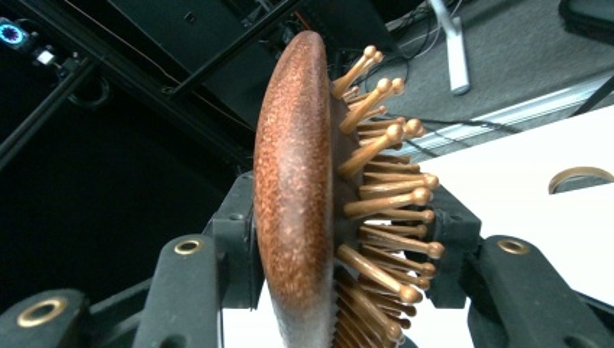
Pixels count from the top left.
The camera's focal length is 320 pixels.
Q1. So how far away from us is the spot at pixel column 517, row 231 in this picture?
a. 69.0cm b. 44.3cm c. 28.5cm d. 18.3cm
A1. c

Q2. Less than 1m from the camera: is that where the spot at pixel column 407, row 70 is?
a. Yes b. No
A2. b

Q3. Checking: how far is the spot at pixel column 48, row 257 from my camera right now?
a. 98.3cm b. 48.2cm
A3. a

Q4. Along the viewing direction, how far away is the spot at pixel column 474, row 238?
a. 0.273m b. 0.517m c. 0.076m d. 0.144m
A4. c

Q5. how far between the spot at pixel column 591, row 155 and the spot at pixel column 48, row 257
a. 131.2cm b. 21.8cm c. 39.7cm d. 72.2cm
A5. a

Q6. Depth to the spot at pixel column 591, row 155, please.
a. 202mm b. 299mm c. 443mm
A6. b

